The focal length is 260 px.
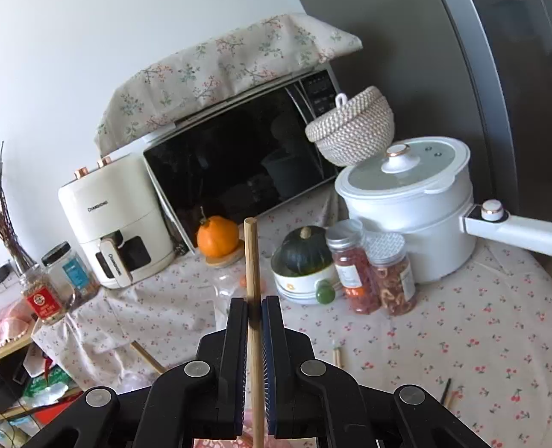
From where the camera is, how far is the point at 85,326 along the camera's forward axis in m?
0.658

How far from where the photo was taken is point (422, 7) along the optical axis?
0.488 metres

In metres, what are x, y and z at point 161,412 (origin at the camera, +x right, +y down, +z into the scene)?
(-0.026, 0.044, 0.061)

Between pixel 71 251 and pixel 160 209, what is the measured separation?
0.266 m

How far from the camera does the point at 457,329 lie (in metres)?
0.373

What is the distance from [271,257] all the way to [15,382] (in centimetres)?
97.6

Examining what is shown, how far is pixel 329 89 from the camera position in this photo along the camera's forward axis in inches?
26.11

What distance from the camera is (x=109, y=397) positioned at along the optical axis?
0.209 ft

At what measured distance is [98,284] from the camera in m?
0.724

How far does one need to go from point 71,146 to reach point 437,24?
101.0 centimetres

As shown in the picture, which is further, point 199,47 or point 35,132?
point 35,132

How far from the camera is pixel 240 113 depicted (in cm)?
62.8

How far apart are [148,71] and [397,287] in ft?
1.927

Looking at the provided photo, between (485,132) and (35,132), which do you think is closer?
(485,132)

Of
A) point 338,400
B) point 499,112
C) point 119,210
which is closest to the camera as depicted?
point 338,400

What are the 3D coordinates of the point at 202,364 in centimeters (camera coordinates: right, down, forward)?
(-2.0, 3.9, 8.0)

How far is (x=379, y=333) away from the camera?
0.439 m

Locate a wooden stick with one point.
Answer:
(252, 257)
